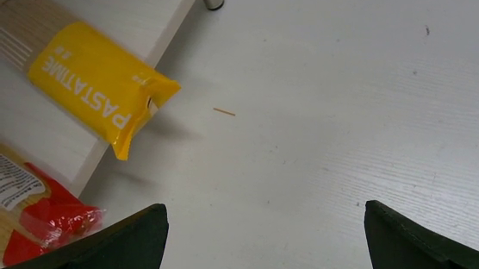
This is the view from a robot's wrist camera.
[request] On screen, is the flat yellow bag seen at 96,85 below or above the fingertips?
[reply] The flat yellow bag seen at 96,85 appears above the fingertips in the 2D image.
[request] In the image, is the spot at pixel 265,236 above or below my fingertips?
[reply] In the image, the spot at pixel 265,236 is below the fingertips.
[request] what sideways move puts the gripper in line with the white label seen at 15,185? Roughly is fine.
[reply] Approximately 8 inches to the left.
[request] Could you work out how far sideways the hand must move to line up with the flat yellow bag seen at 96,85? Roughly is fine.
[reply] 6 inches to the left, approximately.
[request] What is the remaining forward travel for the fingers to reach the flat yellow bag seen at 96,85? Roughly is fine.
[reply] Approx. 7 inches.
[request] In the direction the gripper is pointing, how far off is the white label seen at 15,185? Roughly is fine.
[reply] That'd be 4 inches.
